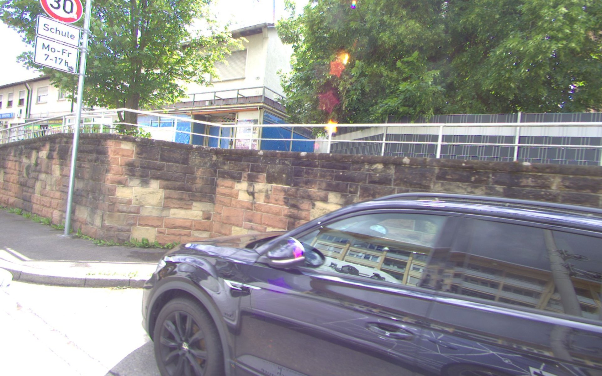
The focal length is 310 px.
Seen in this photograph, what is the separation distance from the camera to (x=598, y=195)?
3.09m

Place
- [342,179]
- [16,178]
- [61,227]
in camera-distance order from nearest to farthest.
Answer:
1. [342,179]
2. [61,227]
3. [16,178]

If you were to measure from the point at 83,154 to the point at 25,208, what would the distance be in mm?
2696

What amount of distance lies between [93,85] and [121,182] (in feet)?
14.9

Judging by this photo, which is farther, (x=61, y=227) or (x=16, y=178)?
(x=16, y=178)

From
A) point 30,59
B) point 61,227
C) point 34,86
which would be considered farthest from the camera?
point 34,86

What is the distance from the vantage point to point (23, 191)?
7.17 meters

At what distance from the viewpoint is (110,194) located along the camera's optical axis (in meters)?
5.33

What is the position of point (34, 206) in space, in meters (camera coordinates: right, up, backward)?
(-5.86, -0.22, -6.77)

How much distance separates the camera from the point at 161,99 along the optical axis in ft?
31.4

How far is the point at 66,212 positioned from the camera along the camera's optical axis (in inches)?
238

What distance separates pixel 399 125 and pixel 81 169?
18.5 feet

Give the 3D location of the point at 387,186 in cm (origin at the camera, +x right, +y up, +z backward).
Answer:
(113, 13, -411)

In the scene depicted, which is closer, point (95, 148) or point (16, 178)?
point (95, 148)

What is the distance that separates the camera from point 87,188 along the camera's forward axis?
5614 millimetres

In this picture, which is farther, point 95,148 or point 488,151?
point 488,151

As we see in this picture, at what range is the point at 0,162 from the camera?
794 centimetres

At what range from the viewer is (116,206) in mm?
5355

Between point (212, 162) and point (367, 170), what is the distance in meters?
2.96

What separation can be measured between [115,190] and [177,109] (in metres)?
12.1

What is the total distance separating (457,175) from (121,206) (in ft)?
17.3

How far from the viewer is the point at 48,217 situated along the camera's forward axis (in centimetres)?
634

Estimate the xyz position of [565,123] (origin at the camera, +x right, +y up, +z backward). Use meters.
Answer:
(2.84, 0.76, -3.34)
